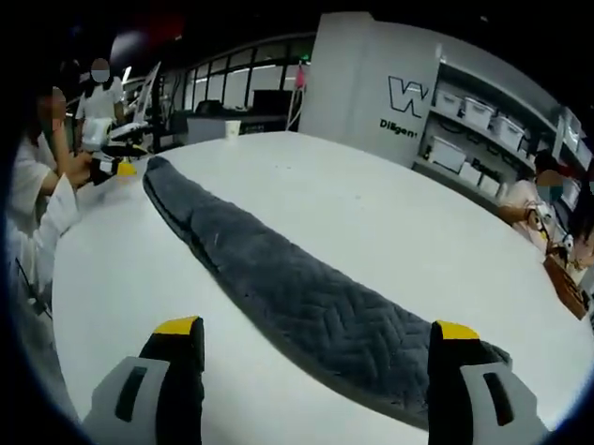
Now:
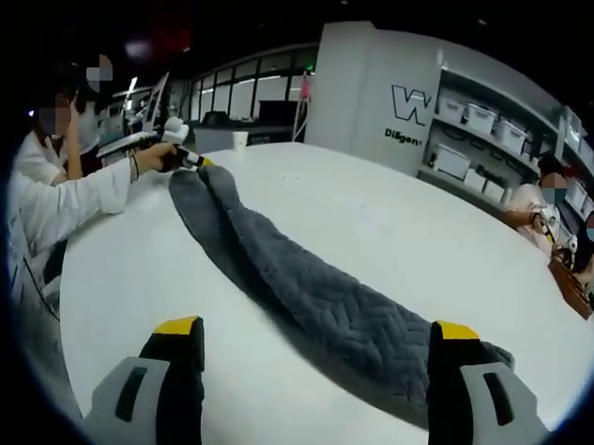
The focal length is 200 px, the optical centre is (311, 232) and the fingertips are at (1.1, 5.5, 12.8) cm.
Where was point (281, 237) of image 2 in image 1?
[266, 231]
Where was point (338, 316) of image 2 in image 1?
[330, 322]
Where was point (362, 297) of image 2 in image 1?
[357, 298]
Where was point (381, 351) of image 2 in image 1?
[377, 360]
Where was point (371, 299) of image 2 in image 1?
[366, 300]
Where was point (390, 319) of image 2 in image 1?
[387, 322]
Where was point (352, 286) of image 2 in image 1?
[345, 285]
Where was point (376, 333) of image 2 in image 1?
[372, 340]
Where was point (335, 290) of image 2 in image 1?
[327, 292]
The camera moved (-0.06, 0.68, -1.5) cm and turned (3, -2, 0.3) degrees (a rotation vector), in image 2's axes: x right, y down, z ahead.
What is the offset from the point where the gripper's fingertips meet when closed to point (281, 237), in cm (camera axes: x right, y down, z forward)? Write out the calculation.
Match in image 1: (266, 231)
Lens distortion: small
With the camera's turn undone = (266, 231) rotated by (-3, 2, -0.3) degrees = (273, 242)
Shift in x = 273 - 281 = -8 px, too small to triangulate
Estimated depth ≈ 26.2 cm
Right of the camera = (x - centre x) × depth / focal length = (281 - 311) × 26.2 / 200 = -3.9 cm
Down from the camera = (y - centre y) × depth / focal length = (237 - 232) × 26.2 / 200 = 0.7 cm
From the fingertips = (right, down, depth) - fingertips = (-3.9, 0.7, 26.2) - (1.1, 5.5, 12.8) = (-5.0, -4.8, 13.4) cm
Between the fingers? no
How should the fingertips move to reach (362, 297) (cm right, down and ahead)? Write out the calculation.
Match in image 1: (357, 298)
Lens distortion: small
With the camera's turn undone = (357, 298) rotated by (-3, 2, -0.3) degrees = (366, 310)
Shift in y = 310 - 297 = 13 px
Pixels from centre = 310 - 232 = 78 px
Depth = (focal length × move down - pixels from centre × move ahead) / shift = (200 × 0.68 - 78 × (-1.5)) / 13 = (136 - (-117)) / 13 = 253 / 13 = 19.5 cm
Right of the camera ≈ 5.3 cm
Down from the camera ≈ 6.8 cm
From the fingertips = (right, down, depth) - fingertips = (5.3, 6.8, 19.5) - (1.1, 5.5, 12.8) = (4.2, 1.3, 6.7) cm
Between the fingers? no
